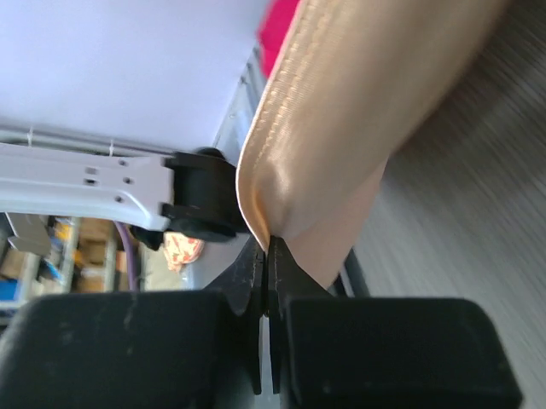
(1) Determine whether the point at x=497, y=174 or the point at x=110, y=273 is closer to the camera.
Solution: The point at x=497, y=174
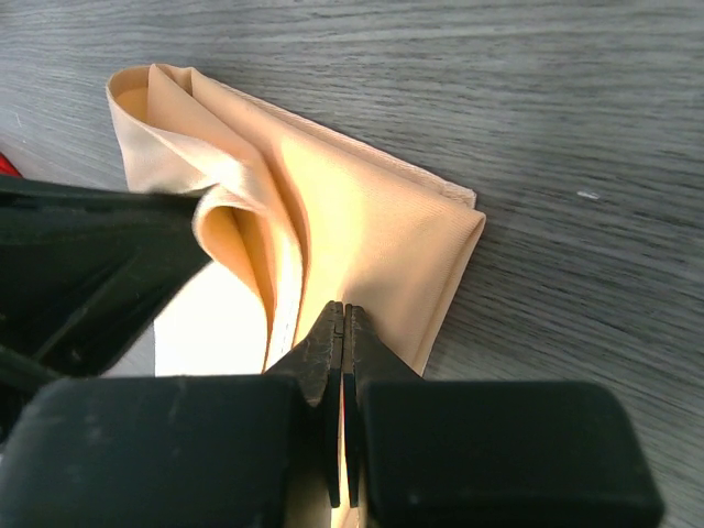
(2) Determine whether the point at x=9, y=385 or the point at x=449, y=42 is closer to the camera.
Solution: The point at x=449, y=42
